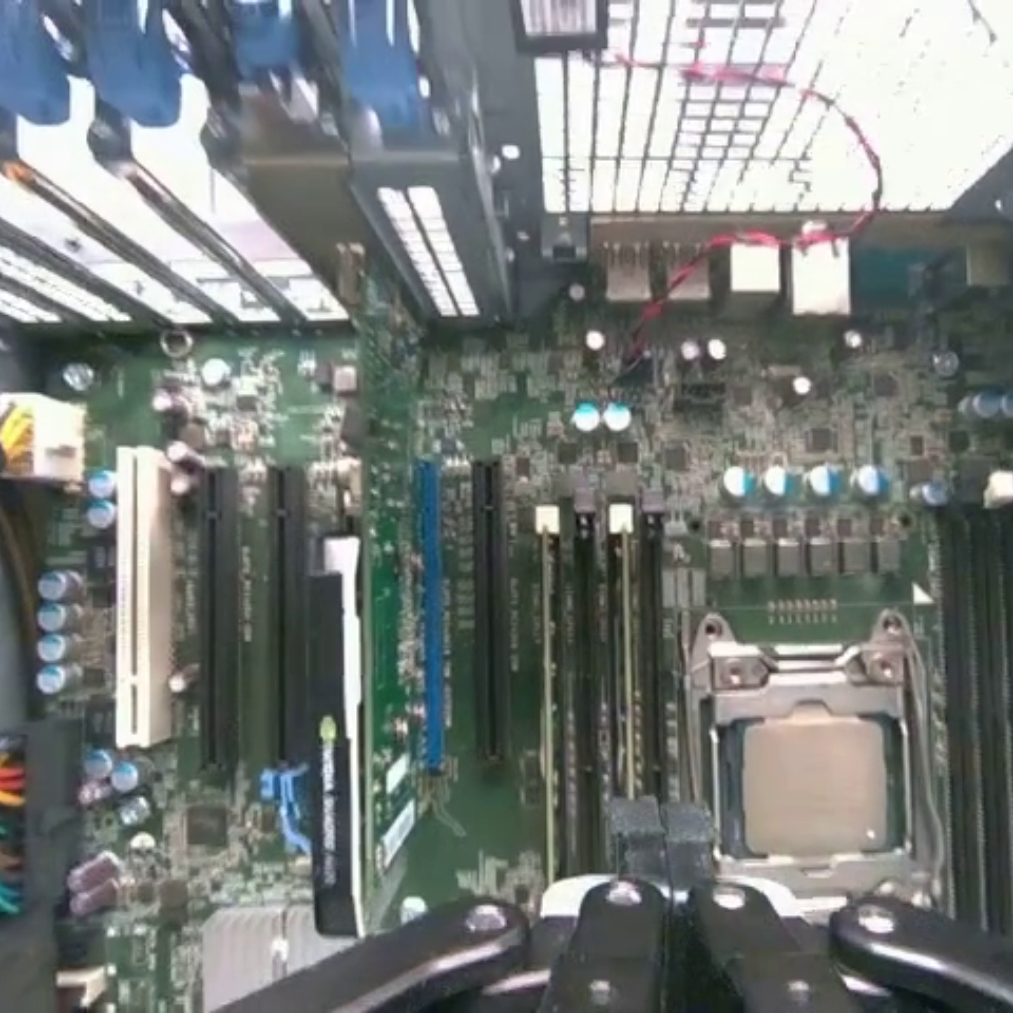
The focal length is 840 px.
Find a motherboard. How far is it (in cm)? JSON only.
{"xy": [402, 596], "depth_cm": 21.5}
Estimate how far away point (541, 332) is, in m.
0.262
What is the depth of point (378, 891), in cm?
19.5
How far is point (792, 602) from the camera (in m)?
0.260
